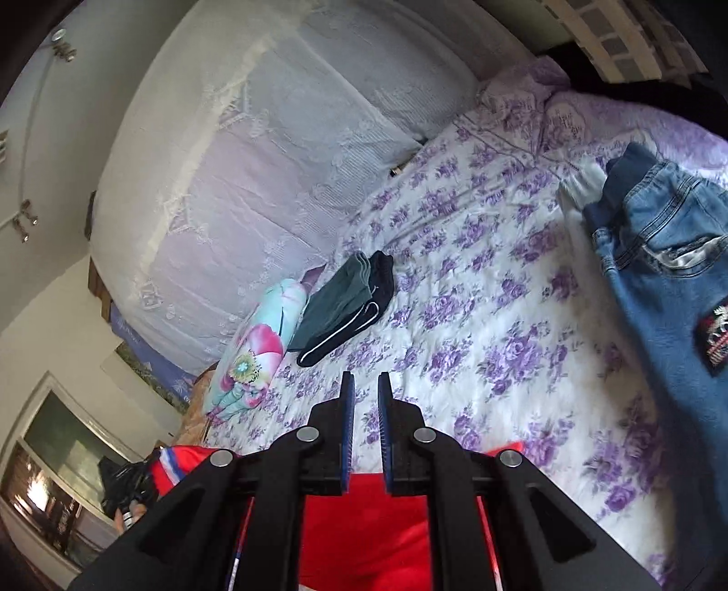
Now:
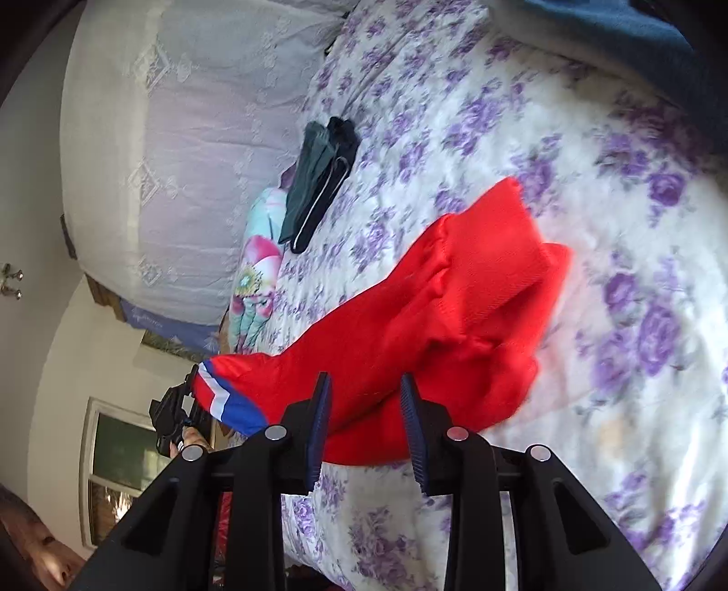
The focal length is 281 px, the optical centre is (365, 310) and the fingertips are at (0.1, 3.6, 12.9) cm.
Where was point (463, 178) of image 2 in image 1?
[486, 417]
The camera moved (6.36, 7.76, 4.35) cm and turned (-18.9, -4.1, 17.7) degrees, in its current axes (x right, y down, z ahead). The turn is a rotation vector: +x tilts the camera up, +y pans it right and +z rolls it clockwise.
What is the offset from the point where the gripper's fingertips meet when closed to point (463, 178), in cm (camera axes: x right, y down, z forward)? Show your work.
In image 1: (486, 417)
Lens distortion: too large to triangulate
Depth by eye ~ 17.6 cm
Right of the camera ~ 7.0 cm
Down from the camera ~ -9.4 cm
Offset = (right, down, depth) - fingertips = (7.0, -9.4, 17.6) - (0.1, 3.6, 12.9) = (6.9, -13.0, 4.7) cm
Between the fingers? no
